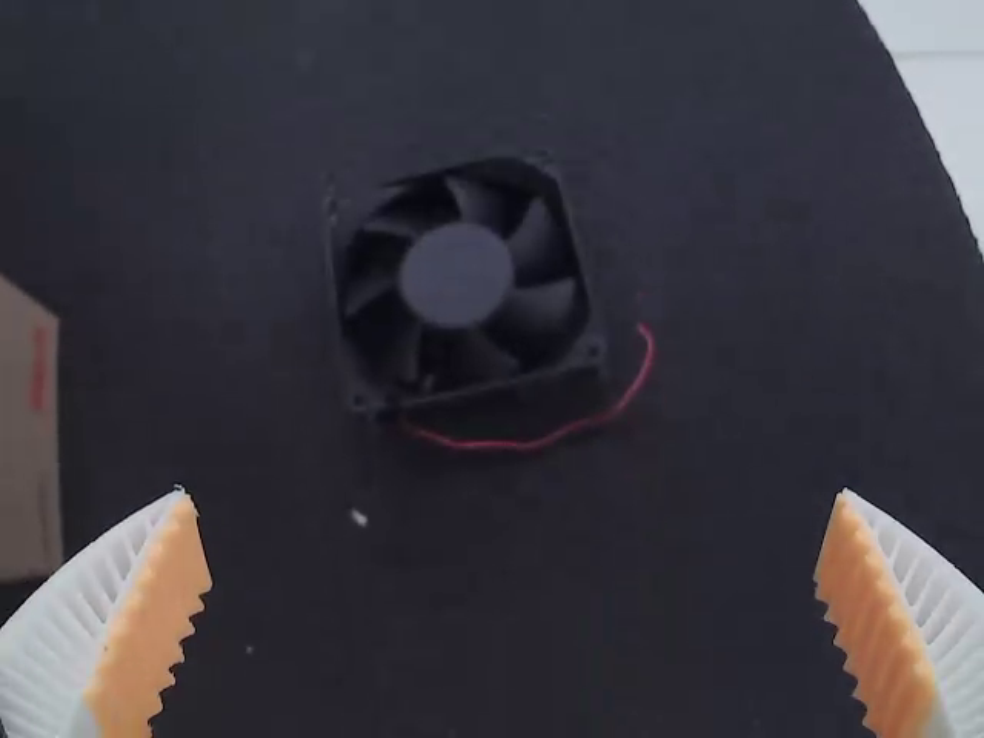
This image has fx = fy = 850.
- the black cooling fan_width: 0.09 meters
- the black cooling fan camera depth: 0.31 meters
- the cardboard box z-depth: 0.33 meters
